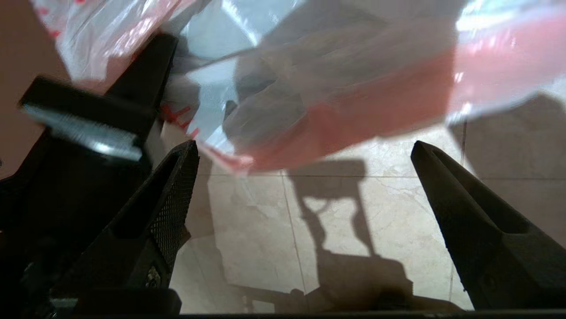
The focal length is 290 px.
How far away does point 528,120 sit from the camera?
37.3cm

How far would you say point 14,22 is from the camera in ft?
1.413

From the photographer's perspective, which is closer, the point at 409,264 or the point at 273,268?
the point at 409,264

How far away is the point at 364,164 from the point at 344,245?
192 millimetres

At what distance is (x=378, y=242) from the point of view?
1.802 ft

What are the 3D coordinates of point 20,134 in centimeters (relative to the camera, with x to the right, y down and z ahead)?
(-39.8, -3.9, 43.2)

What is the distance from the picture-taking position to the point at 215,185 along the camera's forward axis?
63.8 centimetres

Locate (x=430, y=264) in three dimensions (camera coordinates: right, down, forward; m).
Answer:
(0.276, 0.196, 0.530)

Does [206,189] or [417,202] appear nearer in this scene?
[417,202]

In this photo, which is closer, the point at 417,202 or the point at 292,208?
the point at 417,202

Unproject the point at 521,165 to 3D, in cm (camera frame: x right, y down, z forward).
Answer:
(33.9, 0.8, 40.1)

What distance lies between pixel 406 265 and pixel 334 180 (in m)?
0.223

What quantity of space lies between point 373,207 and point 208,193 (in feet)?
1.187

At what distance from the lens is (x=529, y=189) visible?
1.348 ft

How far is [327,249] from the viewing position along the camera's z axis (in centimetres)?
60.3

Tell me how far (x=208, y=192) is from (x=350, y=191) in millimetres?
324

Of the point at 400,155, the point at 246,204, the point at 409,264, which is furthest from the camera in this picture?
the point at 246,204

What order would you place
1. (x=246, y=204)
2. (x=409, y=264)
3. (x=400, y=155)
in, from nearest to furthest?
(x=400, y=155) → (x=409, y=264) → (x=246, y=204)

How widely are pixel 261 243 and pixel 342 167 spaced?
0.288 m

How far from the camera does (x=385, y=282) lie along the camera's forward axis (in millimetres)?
587

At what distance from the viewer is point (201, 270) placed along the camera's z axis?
2.642 ft

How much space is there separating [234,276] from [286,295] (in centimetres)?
14.8

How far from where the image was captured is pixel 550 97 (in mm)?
355
